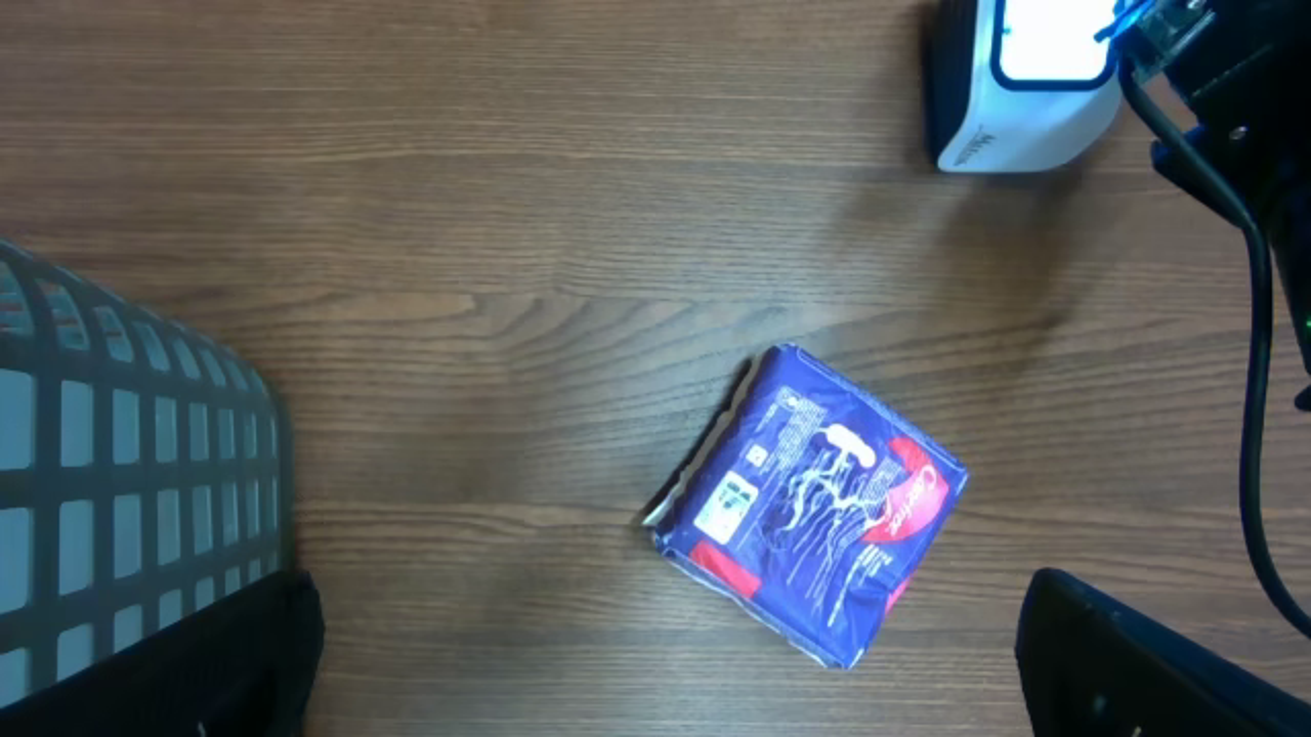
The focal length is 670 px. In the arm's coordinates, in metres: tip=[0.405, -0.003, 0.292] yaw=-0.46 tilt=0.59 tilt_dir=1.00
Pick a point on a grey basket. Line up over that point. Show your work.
Grey basket: pixel (144, 418)
Going straight down, the gripper lands at: (616, 495)
Gap right in the image ≈ -0.169 m
Gap up in the image ≈ 0.032 m
Image right, in the arm's axes = (cos(yaw), sin(yaw)) = (cos(-0.46), sin(-0.46)) = (0.896, -0.444)
Image up, in the arm's axes = (-sin(yaw), cos(yaw)) = (0.444, 0.896)
Move = gap right * image right + gap up * image up = -0.169 * (0.896, -0.444) + 0.032 * (0.444, 0.896) = (-0.137, 0.104) m
New position = tip + move = (0.405, -0.003) + (-0.137, 0.104) = (0.268, 0.101) m
Distance to move = sqrt((-0.137)^2 + 0.104^2) = 0.172 m
Already lined up (within 0.02 m)? 0.172 >= 0.02, so no
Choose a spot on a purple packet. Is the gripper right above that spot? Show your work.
Purple packet: pixel (799, 518)
Going straight down, the gripper lands at: (616, 495)
Gap right in the image ≈ 0.092 m
Gap up in the image ≈ -0.008 m
Image right, in the arm's axes = (cos(yaw), sin(yaw)) = (cos(-0.46), sin(-0.46)) = (0.896, -0.444)
Image up, in the arm's axes = (-sin(yaw), cos(yaw)) = (0.444, 0.896)
Move = gap right * image right + gap up * image up = 0.092 * (0.896, -0.444) + (-0.008) * (0.444, 0.896) = (0.079, -0.048) m
New position = tip + move = (0.405, -0.003) + (0.079, -0.048) = (0.484, -0.051) m
Distance to move = sqrt(0.079^2 + (-0.048)^2) = 0.092 m
Lined up (within 0.02 m)? 0.092 >= 0.02, so no
